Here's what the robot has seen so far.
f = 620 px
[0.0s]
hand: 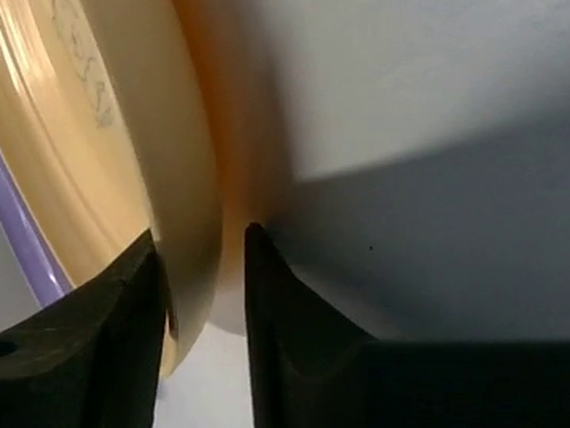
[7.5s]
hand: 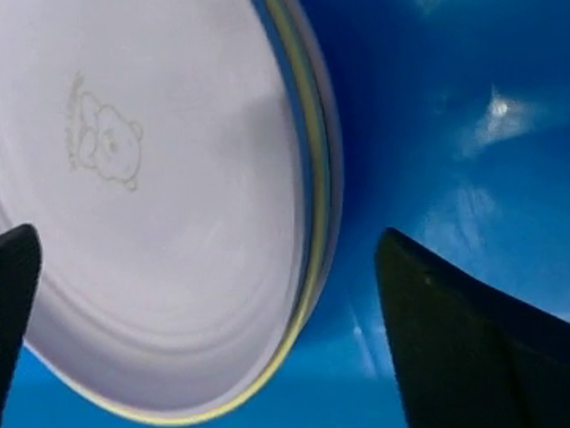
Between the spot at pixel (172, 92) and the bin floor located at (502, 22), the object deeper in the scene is the spot at pixel (172, 92).
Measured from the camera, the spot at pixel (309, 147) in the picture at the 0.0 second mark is 11.5 centimeters away.
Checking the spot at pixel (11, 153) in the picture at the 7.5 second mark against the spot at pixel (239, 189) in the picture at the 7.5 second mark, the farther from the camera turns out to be the spot at pixel (11, 153) in the picture at the 7.5 second mark.
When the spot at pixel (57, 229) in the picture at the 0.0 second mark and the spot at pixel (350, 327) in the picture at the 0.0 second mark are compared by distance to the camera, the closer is the spot at pixel (350, 327) in the picture at the 0.0 second mark.
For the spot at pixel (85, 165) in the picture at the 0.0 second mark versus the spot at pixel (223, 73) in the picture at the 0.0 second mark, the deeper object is the spot at pixel (85, 165) in the picture at the 0.0 second mark.
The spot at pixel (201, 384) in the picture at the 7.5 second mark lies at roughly 21.7 centimeters from the camera.
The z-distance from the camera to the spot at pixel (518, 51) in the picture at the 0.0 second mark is 7.1 centimeters.
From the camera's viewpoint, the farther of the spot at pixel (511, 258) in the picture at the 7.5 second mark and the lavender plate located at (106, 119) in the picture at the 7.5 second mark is the lavender plate located at (106, 119) in the picture at the 7.5 second mark.
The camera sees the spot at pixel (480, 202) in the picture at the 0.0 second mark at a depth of 8.7 centimeters.
